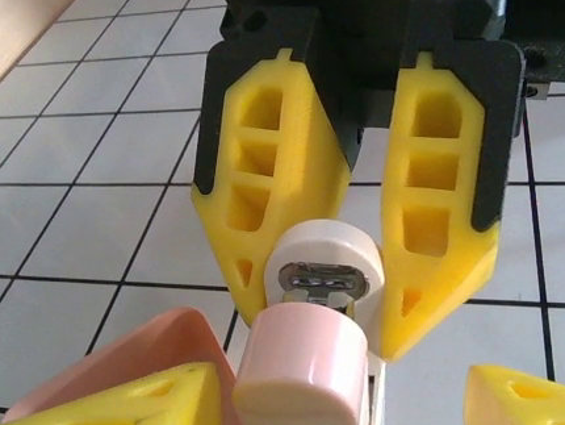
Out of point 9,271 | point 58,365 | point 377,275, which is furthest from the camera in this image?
point 9,271

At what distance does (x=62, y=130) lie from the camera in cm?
56.3

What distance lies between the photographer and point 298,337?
0.087 m

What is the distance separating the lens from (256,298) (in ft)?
0.394

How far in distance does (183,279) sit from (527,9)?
31.8 centimetres

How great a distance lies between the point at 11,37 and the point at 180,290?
0.492 meters

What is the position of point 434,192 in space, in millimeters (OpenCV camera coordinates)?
(32, -4, 108)

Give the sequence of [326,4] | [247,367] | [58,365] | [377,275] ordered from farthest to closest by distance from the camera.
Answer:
[58,365] → [326,4] → [377,275] → [247,367]

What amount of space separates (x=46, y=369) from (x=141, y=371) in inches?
3.20

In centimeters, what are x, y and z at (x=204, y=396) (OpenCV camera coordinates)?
(-1.3, 3.0, 8.7)

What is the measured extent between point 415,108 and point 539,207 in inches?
11.26

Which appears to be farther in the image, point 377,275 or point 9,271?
point 9,271

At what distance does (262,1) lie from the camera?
0.134 meters

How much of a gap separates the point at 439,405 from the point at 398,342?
20.7 cm

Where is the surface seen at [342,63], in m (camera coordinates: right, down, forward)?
(0.017, -0.041, 0.143)

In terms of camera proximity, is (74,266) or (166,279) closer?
(166,279)

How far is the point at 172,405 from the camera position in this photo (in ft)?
0.252

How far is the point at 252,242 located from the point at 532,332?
245 millimetres

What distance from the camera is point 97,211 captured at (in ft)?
1.536

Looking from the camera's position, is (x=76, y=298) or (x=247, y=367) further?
(x=76, y=298)

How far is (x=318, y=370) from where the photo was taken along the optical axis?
8.3 cm

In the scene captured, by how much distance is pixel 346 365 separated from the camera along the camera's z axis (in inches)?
3.38

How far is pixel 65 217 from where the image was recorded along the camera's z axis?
0.474 metres
